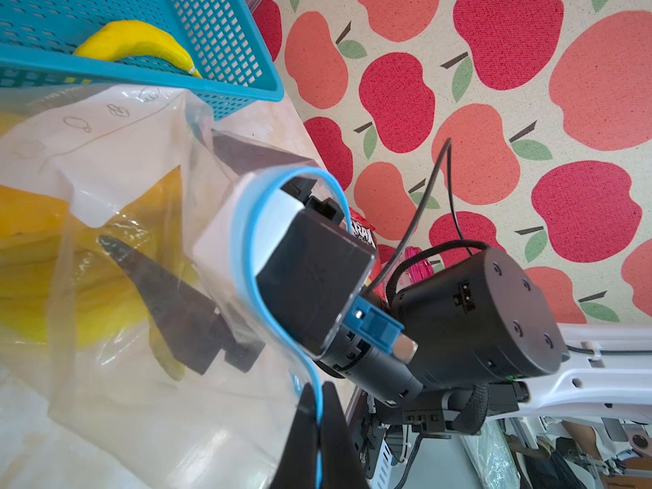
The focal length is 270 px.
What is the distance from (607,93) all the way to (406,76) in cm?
32.1

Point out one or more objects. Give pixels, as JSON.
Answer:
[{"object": "clear zip-top bag", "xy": [124, 381]}, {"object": "blue zip strip", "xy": [247, 237]}]

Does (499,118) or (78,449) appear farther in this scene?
(499,118)

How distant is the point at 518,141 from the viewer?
51.5 centimetres

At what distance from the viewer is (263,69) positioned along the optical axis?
38.2 centimetres

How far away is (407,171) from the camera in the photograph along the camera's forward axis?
0.619 metres

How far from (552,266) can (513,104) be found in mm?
313

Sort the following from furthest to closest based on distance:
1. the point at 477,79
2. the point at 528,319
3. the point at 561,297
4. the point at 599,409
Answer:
1. the point at 561,297
2. the point at 477,79
3. the point at 599,409
4. the point at 528,319

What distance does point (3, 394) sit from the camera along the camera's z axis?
0.585 feet

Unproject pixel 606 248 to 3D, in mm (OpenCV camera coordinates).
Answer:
(521, 7, 522)

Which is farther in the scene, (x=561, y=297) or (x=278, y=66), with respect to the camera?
(x=278, y=66)

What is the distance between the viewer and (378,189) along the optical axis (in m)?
0.661

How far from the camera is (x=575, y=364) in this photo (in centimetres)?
24.7

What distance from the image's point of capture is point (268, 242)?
88mm

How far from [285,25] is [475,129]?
0.471 m

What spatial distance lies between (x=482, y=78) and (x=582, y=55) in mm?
138

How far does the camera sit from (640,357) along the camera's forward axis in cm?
24.9

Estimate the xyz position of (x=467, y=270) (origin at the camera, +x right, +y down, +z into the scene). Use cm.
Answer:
(7.4, 1.3, 14.6)
